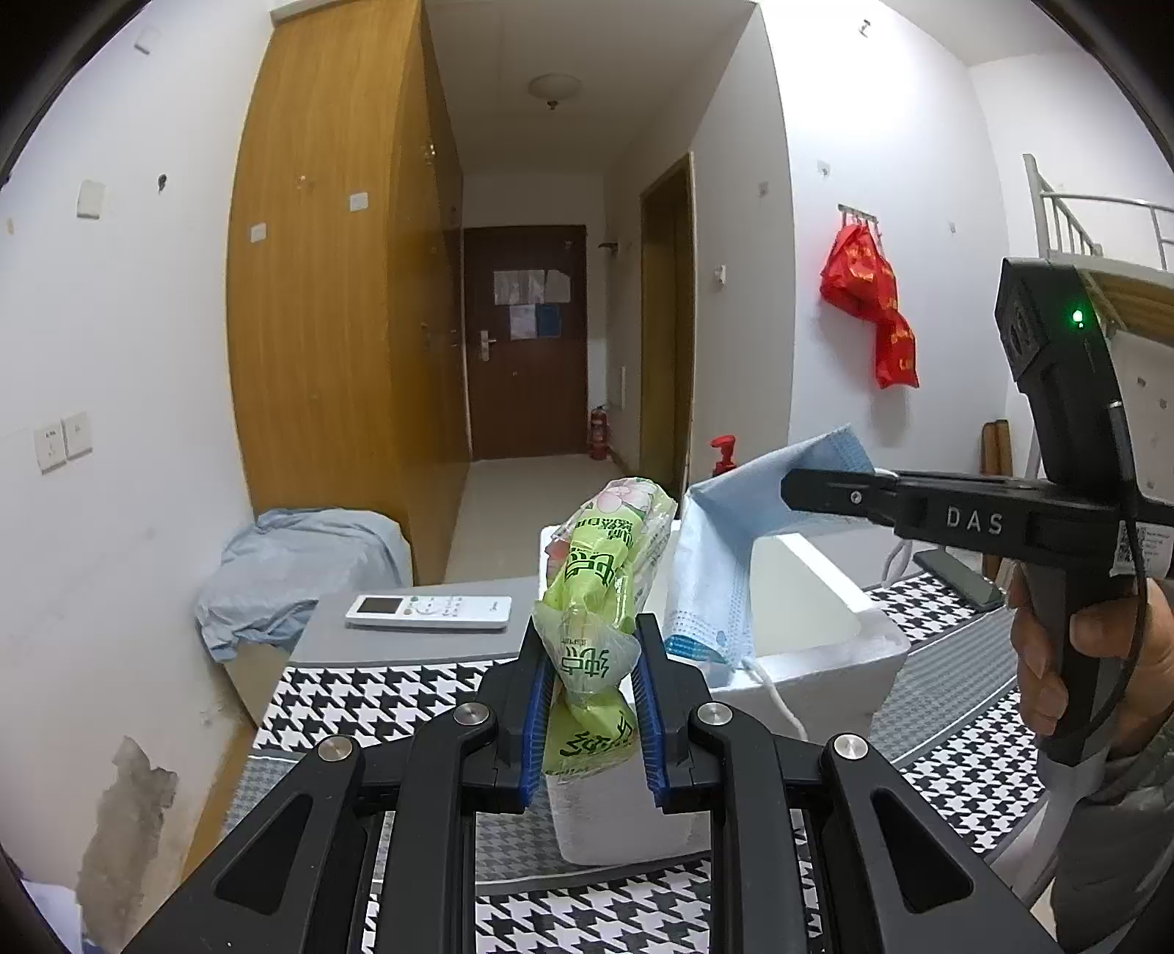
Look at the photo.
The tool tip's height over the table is 20.5 cm.
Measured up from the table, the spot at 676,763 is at 21.9 cm.
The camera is 28.5 cm above the table.
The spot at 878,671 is 15.3 cm above the table.
